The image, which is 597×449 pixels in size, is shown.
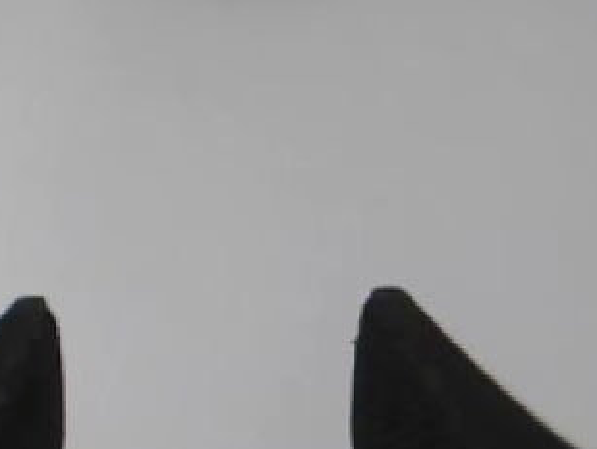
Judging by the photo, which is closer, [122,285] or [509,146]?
[122,285]

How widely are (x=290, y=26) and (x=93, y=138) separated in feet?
0.388

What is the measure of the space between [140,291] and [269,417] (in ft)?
0.239

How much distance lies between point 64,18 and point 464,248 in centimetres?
22.7

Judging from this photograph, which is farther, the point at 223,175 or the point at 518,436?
the point at 223,175

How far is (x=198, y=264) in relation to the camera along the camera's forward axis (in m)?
0.389

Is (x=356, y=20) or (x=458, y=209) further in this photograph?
(x=356, y=20)

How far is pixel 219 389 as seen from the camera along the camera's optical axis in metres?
0.358

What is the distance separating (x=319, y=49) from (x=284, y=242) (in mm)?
115

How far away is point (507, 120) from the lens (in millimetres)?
443

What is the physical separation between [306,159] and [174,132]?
6.1 cm

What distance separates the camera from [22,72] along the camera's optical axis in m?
0.443

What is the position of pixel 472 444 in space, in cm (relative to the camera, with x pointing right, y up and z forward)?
(1.5, -1.9, 8.6)

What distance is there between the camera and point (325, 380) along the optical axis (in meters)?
0.363

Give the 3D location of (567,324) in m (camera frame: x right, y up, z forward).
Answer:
(0.104, -0.038, 0.384)

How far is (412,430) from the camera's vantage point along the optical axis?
0.319 feet

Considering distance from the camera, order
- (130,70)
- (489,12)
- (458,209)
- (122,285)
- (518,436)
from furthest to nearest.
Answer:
(489,12) > (130,70) > (458,209) > (122,285) > (518,436)

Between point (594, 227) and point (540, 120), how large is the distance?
6.0 cm

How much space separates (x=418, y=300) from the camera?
385 mm

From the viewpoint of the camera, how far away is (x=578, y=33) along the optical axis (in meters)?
0.479

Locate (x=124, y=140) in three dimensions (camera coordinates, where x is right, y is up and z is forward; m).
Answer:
(-0.079, 0.038, 0.423)

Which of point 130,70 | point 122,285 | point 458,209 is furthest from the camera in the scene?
point 130,70

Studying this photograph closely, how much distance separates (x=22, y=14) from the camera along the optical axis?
465mm
